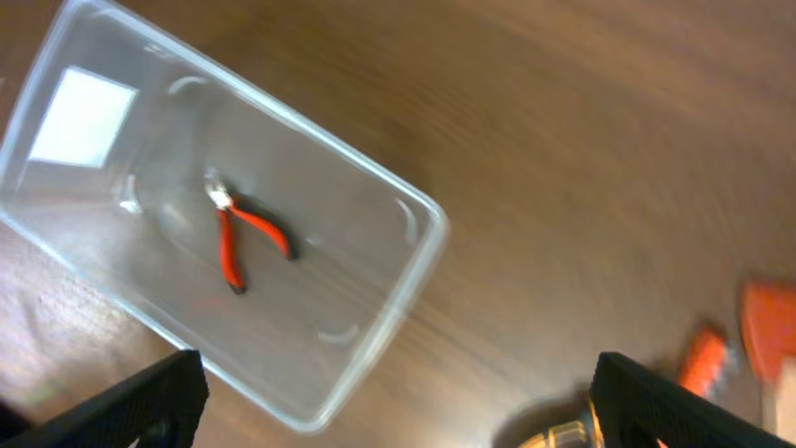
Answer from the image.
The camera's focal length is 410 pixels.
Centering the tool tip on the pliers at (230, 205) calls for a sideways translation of 0.157 m to the left.
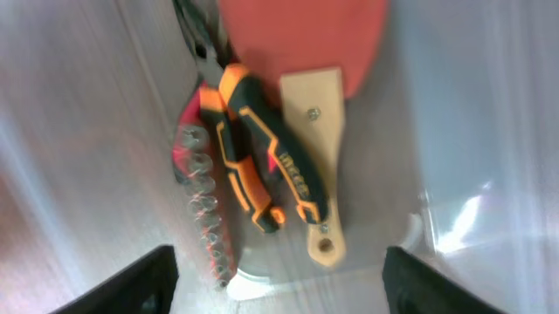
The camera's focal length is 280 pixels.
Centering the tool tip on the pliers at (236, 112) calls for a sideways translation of 0.024 m to the left.
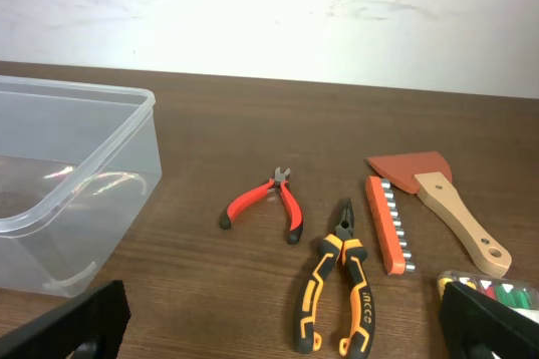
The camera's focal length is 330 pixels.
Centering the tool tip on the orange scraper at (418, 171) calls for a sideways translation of 0.159 m to the right.
